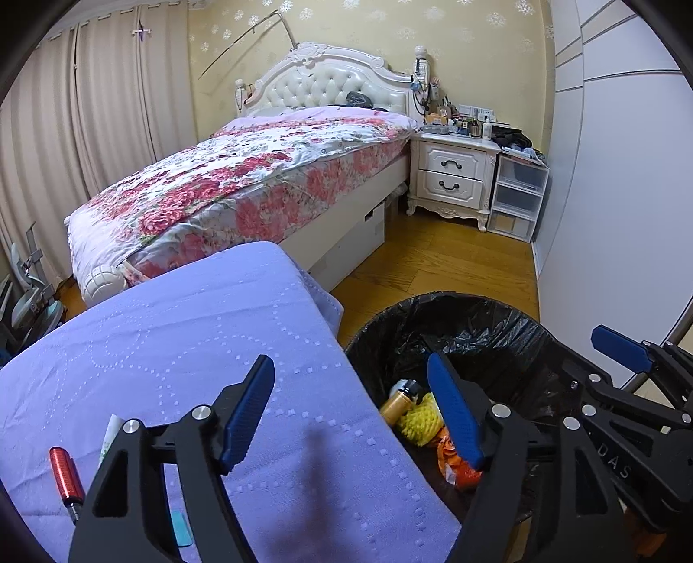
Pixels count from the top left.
Operator: How much distance separates the camera from the black liner near (458, 320)?
(1) 43.9 inches (2) 23.6 inches (3) 12.7 inches (4) 6.8 inches
Robot: 3
Operator: What distance separates the floral bed near (243, 182) from the camera?
(1) 45.1 inches (2) 22.5 inches (3) 5.6 inches (4) 11.2 inches
Robot: 2
Operator: Please verify whether the lens is less than 4.5 inches from the small brown bottle near (396, 400).
(1) Yes (2) No
Robot: 2
Operator: What's the z-distance of the point at (471, 265) from the camera?
(1) 80.9 inches (2) 50.3 inches (3) 130.2 inches (4) 31.2 inches
Robot: 2
Operator: Is the point at (303, 485) nearer the camera than the white nightstand near (453, 177), or is it the reverse?
(1) the point at (303, 485) (2) the white nightstand near (453, 177)
Robot: 1
Operator: Tell me the distance from the camera to the purple-covered table near (173, 338).
(1) 21.4 inches (2) 36.2 inches (3) 7.5 inches (4) 12.7 inches
Robot: 3
Operator: What is the Euclidean distance between the point at (368, 202) and the black liner near (458, 320)?
(1) 38.1 inches (2) 77.4 inches
Robot: 1
